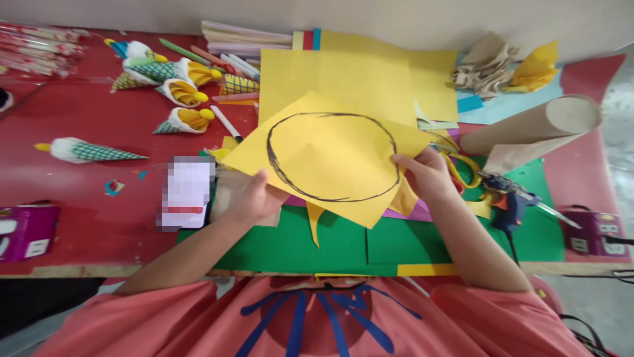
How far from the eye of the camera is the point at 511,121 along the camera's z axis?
25.7 centimetres

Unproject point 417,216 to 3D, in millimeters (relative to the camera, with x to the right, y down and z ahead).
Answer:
(176, 87, 280)

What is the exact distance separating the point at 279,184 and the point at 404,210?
0.230m

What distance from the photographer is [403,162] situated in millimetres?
233

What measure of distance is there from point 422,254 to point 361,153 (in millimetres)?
262

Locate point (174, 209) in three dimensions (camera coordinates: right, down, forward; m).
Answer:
(-0.247, 0.066, 0.264)

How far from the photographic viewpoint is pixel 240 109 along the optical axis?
305mm

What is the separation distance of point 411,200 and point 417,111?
0.230 metres

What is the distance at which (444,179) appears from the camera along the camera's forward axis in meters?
0.213

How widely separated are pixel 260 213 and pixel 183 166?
0.184 meters

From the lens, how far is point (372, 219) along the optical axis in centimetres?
20.9

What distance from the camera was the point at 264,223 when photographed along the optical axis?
269 mm

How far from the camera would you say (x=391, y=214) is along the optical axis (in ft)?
0.905

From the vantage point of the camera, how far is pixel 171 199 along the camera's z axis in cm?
26.2

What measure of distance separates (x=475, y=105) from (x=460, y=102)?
1.36 inches

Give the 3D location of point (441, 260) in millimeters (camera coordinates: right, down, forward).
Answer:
(217, 192, 278)

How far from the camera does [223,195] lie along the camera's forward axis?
27.3cm
